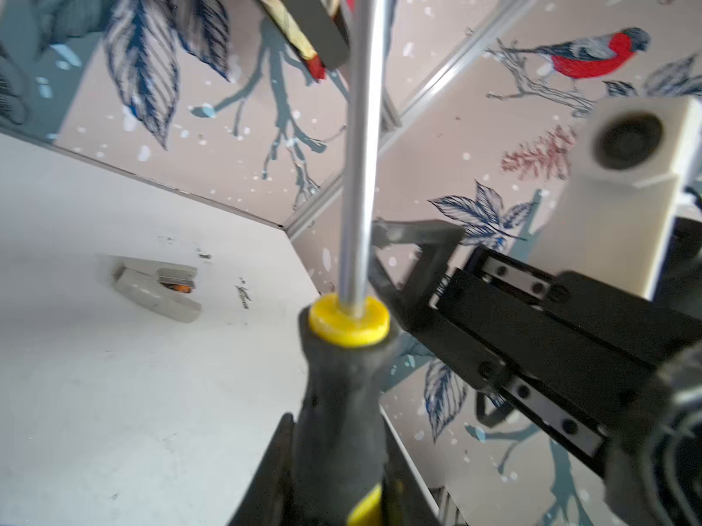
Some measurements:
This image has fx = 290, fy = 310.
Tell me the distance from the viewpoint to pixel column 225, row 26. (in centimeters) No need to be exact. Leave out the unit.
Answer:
43
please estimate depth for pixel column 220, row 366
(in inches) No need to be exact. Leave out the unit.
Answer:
15
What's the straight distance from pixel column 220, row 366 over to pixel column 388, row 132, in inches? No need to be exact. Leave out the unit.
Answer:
27
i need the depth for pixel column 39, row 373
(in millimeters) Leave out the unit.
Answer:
231
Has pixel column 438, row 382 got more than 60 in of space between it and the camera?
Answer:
no
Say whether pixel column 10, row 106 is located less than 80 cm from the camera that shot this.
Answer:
yes
